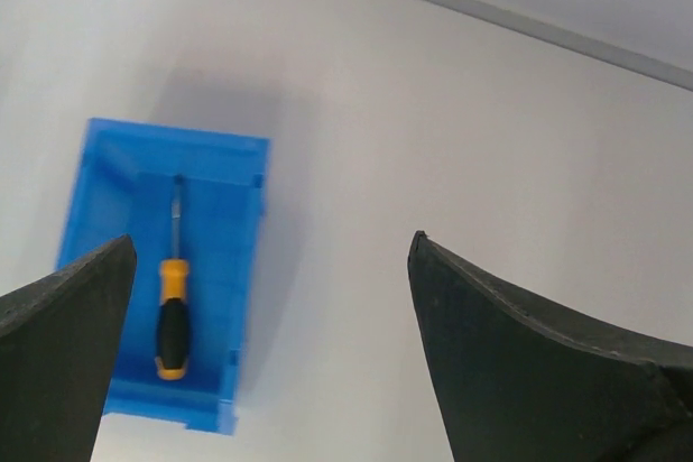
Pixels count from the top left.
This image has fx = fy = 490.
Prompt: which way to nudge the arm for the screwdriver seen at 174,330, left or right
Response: Left, judging by the image.

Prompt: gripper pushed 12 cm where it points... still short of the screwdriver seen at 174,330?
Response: no

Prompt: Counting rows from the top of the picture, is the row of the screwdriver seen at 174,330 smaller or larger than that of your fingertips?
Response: The row number is larger for the screwdriver seen at 174,330.

